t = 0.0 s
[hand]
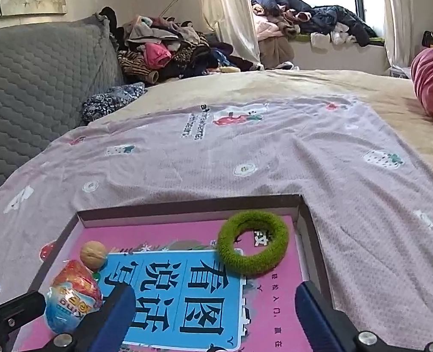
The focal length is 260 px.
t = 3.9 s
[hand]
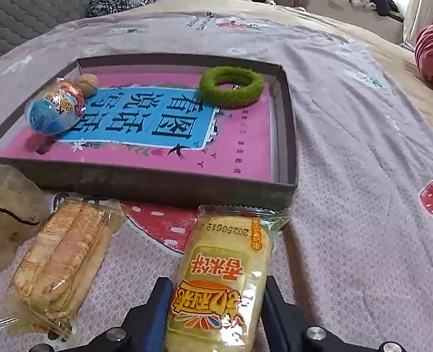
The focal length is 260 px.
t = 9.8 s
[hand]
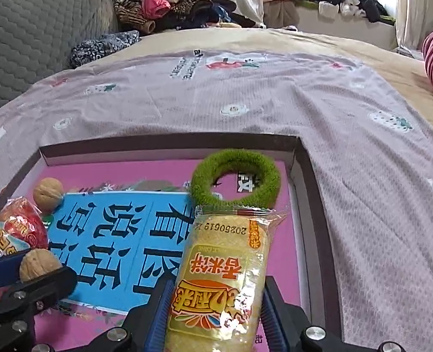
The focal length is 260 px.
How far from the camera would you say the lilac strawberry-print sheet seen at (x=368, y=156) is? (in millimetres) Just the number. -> 259
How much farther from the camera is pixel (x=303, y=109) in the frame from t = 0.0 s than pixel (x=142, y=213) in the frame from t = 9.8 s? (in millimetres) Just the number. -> 418
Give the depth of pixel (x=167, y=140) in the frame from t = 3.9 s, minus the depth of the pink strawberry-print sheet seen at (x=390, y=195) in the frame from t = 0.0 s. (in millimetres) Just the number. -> -56
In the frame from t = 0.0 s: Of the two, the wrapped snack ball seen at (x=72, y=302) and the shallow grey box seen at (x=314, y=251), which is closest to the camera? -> wrapped snack ball
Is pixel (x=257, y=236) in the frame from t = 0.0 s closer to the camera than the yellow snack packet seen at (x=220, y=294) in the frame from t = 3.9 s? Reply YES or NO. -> NO
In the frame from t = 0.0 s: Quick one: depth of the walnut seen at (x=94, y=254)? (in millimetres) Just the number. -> 264
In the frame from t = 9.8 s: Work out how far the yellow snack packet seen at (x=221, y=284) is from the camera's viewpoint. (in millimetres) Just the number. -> 99
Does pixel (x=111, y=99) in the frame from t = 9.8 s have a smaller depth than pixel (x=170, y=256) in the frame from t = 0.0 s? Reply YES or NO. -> NO
